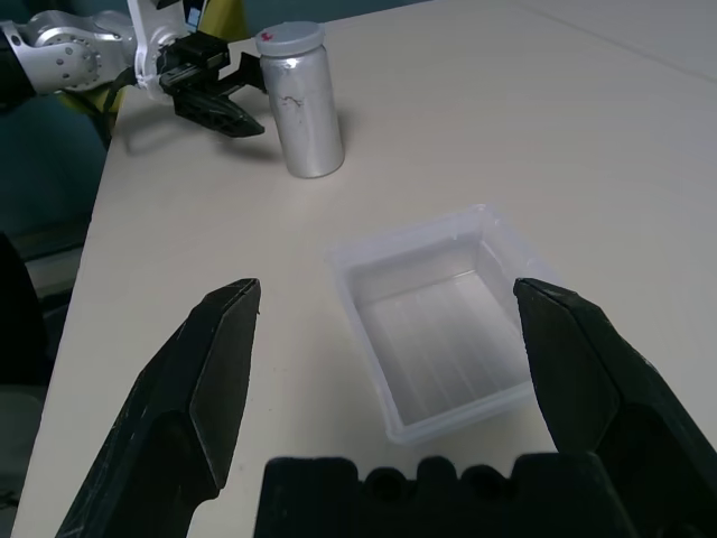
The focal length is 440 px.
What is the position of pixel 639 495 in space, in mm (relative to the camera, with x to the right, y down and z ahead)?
(49, 39, 74)

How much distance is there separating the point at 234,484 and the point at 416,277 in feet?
0.509

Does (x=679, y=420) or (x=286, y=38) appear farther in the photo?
(x=286, y=38)

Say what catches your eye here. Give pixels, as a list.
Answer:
- box (445,321)

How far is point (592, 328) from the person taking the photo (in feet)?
0.299

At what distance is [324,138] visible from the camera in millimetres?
372

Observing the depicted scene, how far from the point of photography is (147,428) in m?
0.070

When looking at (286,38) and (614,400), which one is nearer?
(614,400)

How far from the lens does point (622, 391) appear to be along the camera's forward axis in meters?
0.076

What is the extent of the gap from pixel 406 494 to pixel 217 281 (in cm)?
26.3

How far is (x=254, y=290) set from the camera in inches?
4.49

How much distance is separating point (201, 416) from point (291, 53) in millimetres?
307

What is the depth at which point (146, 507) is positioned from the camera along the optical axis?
6.6 centimetres

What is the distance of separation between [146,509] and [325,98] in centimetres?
34.0

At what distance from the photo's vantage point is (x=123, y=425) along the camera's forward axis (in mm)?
70

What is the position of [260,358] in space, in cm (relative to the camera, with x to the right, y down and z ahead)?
(-5.2, 5.1, 25.0)

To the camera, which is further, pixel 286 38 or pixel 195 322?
pixel 286 38

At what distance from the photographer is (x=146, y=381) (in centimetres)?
7.8
